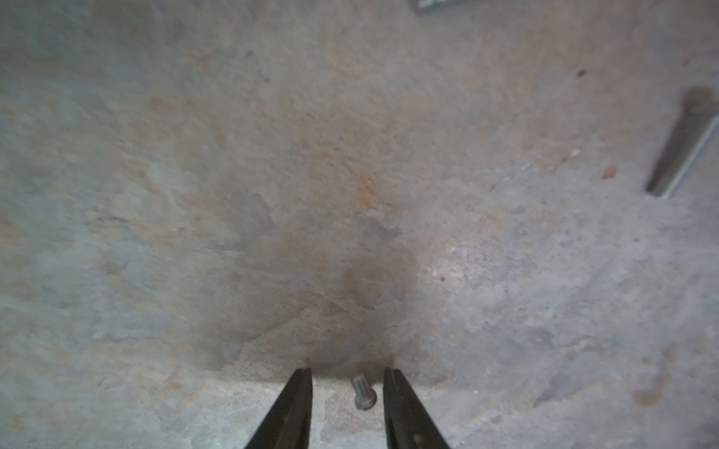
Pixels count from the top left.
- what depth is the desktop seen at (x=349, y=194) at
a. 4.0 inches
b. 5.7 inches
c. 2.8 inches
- c.
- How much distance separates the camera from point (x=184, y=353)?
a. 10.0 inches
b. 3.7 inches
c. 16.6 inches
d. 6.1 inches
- b.
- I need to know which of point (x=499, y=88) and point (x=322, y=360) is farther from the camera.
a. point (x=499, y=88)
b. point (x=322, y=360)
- b.
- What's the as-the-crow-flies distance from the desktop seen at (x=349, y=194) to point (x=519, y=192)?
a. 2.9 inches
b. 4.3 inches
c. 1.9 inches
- c.
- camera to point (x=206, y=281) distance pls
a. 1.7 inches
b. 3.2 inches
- b.
